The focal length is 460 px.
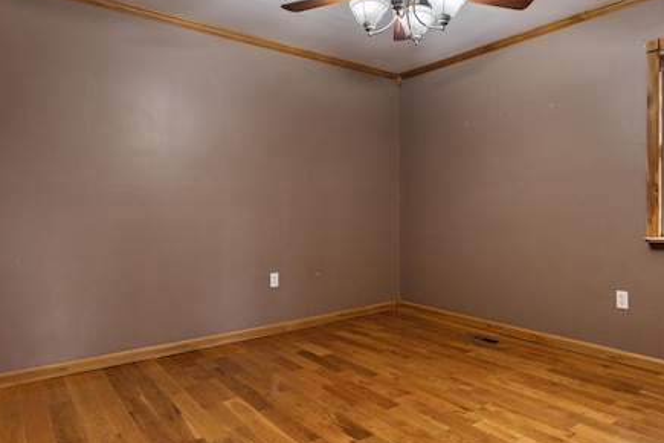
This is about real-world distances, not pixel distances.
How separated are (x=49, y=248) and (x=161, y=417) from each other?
1341 millimetres

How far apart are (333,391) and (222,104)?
89.6 inches

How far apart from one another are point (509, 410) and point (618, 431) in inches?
19.4

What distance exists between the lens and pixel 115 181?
10.6ft

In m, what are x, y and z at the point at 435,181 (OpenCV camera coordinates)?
(0.98, -0.38, 4.25)

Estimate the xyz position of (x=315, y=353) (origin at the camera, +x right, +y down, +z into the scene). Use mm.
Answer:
(-108, 933, 3329)

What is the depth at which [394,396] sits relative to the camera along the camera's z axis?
2530mm

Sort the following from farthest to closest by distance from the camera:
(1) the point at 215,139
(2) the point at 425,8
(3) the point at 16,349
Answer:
(1) the point at 215,139 → (3) the point at 16,349 → (2) the point at 425,8

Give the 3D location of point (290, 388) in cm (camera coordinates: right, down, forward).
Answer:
(-23, 95, 270)

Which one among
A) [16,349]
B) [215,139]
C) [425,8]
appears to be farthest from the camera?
[215,139]

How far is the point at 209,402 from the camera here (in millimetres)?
2554

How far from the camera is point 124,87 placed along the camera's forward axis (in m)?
3.25

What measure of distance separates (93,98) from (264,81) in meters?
1.26

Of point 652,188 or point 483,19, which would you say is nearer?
point 652,188

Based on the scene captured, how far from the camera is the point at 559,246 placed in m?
3.26

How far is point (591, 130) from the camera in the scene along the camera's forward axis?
3.06 metres

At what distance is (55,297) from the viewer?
3.03 meters

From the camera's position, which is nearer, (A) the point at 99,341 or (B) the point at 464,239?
(A) the point at 99,341

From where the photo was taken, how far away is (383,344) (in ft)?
11.5

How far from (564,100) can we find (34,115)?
348 centimetres

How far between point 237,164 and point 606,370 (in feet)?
9.80

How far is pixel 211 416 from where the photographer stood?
2382mm

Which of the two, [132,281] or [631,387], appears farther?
[132,281]
